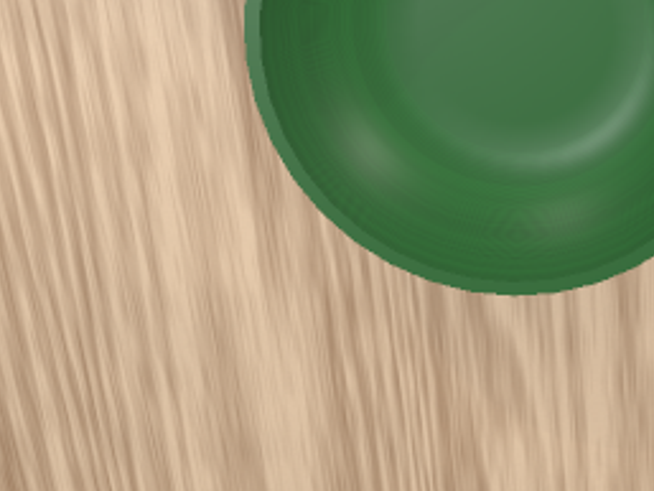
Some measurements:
Q1. what depth is pixel [454, 337] at
Options: 15.4cm | 7.1cm | 3.3cm | 33.6cm
A1. 33.6cm

Q2. The bowl at pixel [507, 34] — depth?
Options: 30.2cm | 46.9cm
A2. 30.2cm

Q3. Pixel [164, 95] is how far from the camera?
Options: 15.1cm | 156.4cm | 33.0cm | 71.8cm
A3. 33.0cm

Q4. In this picture, how far from the camera is pixel [540, 153]?
Options: 71.0cm | 31.0cm | 46.9cm | 107.5cm
A4. 31.0cm

Q5. In this picture, how far from the camera is pixel [187, 258]?
Options: 34.4cm | 52.1cm
A5. 34.4cm

Q6. Using depth, how far is pixel [540, 153] from the bowl at pixel [507, 34]?
Options: 11.3cm | 2.5cm | 5.3cm
A6. 2.5cm

Q7. Tell me the distance from the viewpoint to pixel [235, 349].
Options: 35.0cm | 144.8cm | 17.2cm | 71.2cm
A7. 35.0cm

